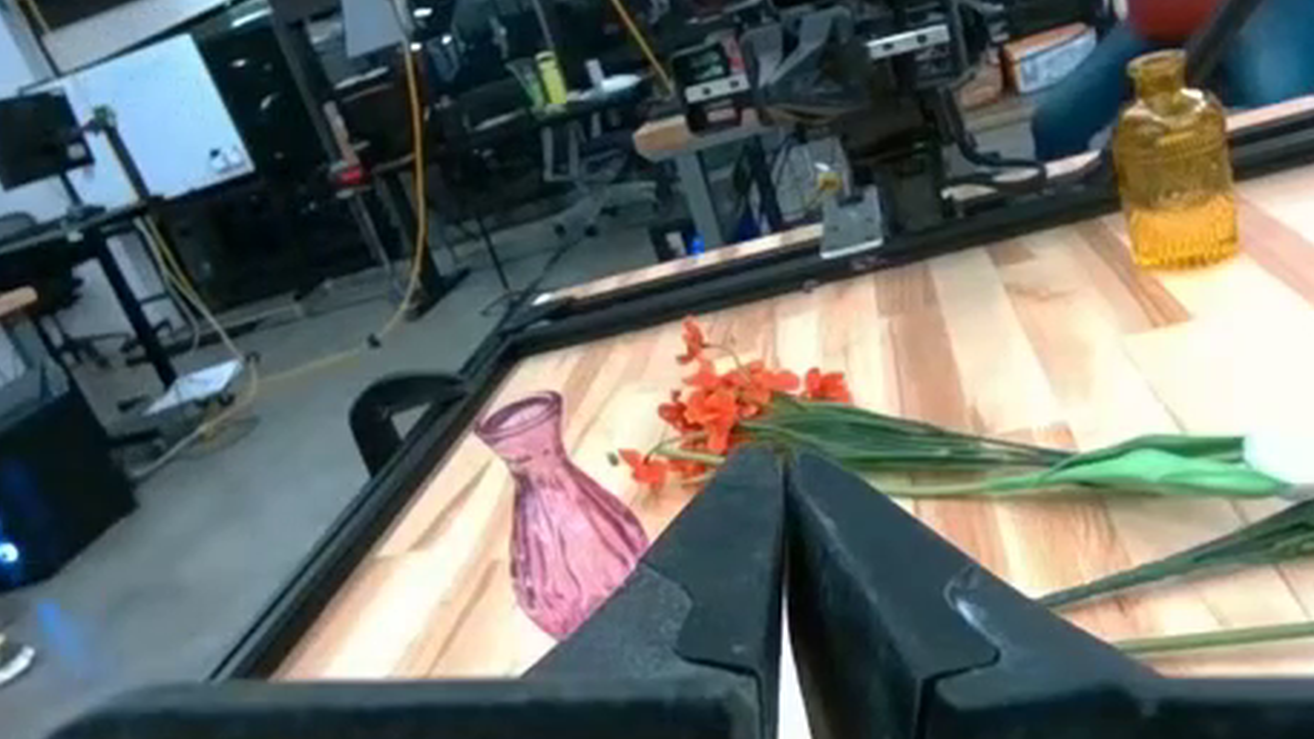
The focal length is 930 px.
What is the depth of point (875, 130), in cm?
70.6
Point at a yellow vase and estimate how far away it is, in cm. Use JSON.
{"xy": [1177, 191], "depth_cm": 56.2}
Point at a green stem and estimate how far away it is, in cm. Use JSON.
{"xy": [1278, 634], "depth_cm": 29.7}
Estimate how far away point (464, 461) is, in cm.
63.9
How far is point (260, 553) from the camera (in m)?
2.77
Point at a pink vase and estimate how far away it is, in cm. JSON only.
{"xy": [576, 542], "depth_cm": 38.4}
